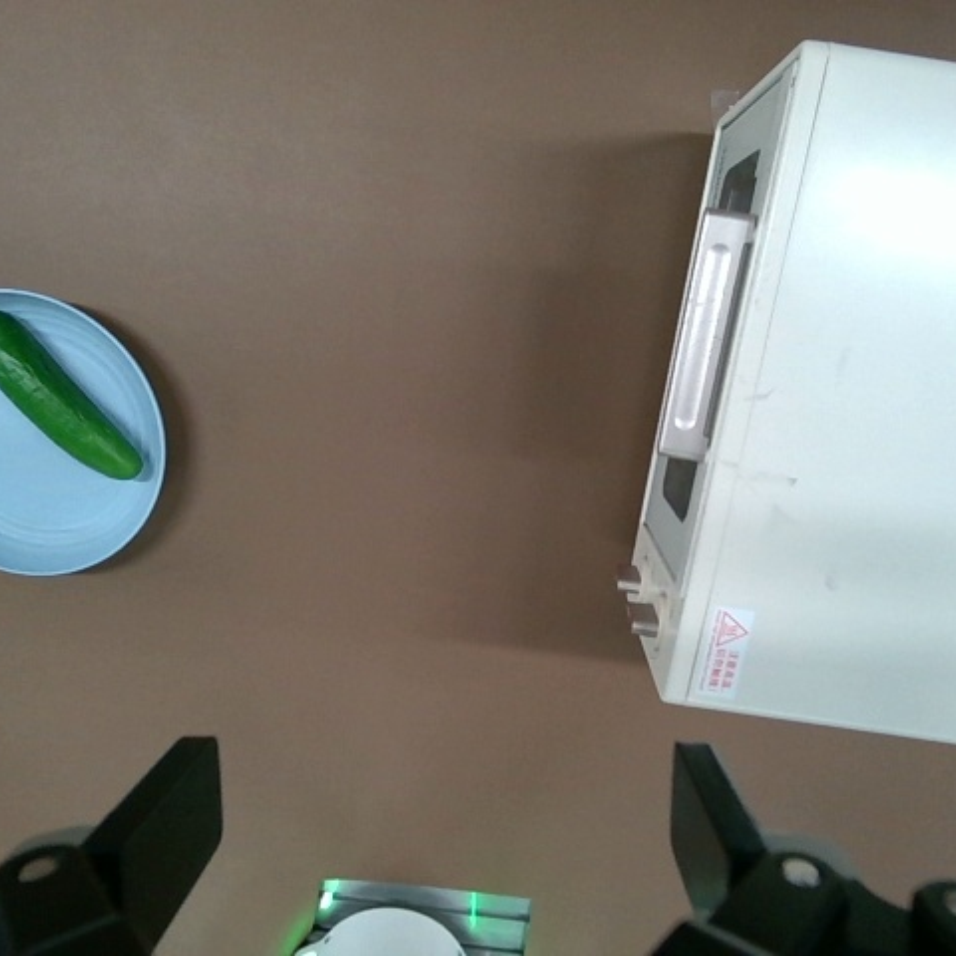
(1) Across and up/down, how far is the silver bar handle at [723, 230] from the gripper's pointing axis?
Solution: 121 millimeters right, 151 millimeters up
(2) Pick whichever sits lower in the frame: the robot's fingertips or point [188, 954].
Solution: point [188, 954]
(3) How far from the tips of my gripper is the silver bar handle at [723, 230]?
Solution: roughly 330 millimeters
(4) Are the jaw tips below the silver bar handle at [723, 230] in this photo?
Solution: yes
